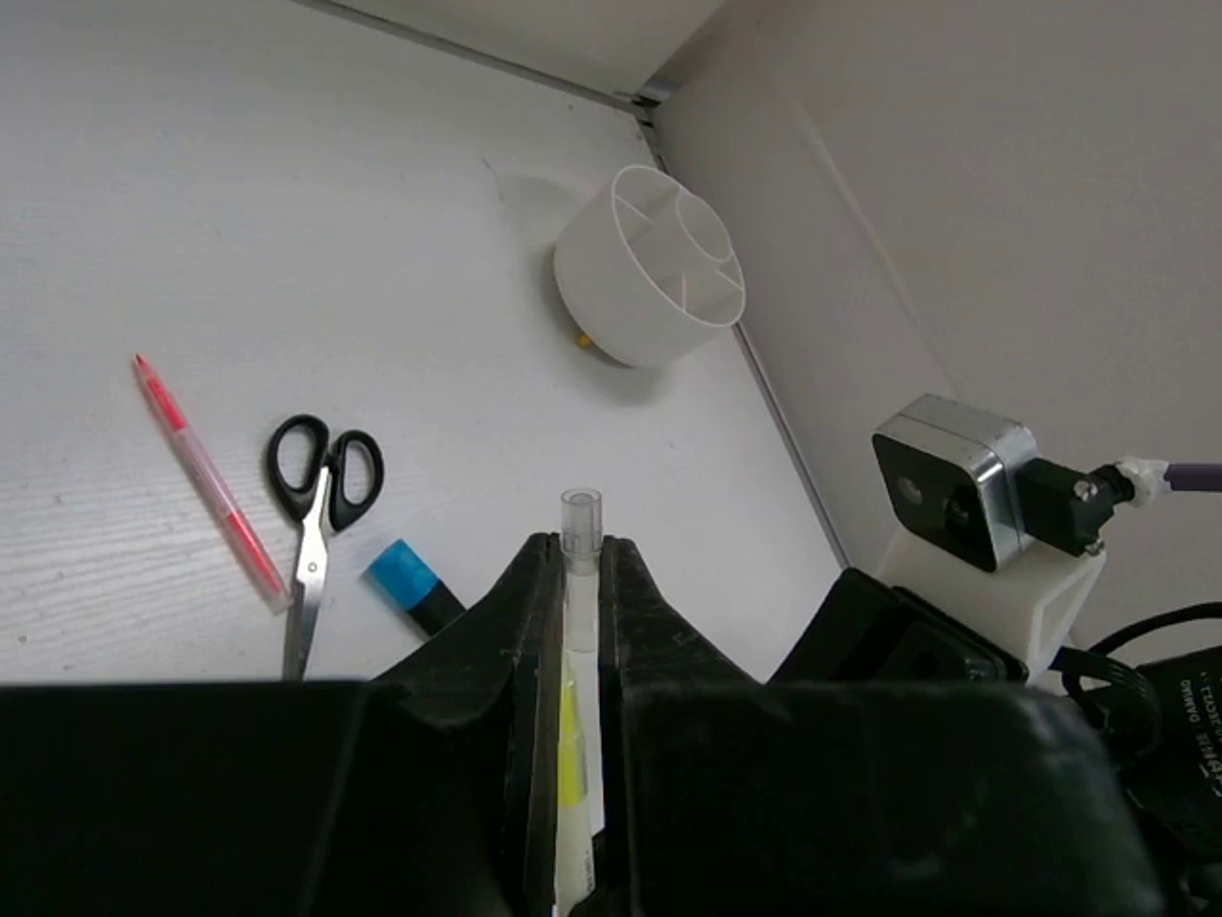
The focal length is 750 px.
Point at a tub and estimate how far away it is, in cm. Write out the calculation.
Position in the image: (650, 266)
Opposite edges: (584, 206), (710, 337)
Apparent span = sqrt((710 - 584)^2 + (337 - 206)^2) = 182 px
Actual span ≈ 13.8 cm
Depth = focal length * actual span / apparent span = 750 * 13.8 / 182 = 56.9 cm
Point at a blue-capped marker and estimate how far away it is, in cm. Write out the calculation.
Position in the image: (405, 579)
Opposite edges: (397, 606), (432, 574)
Apparent span = sqrt((432 - 397)^2 + (606 - 574)^2) = 47 px
Actual span ≈ 2.5 cm
Depth = focal length * actual span / apparent span = 750 * 2.5 / 47 = 39.9 cm
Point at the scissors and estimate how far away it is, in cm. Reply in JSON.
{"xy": [316, 518], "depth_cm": 39.4}
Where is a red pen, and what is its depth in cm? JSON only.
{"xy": [207, 478], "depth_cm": 36.5}
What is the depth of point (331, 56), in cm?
54.5
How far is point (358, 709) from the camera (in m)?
0.037
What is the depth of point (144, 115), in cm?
42.3
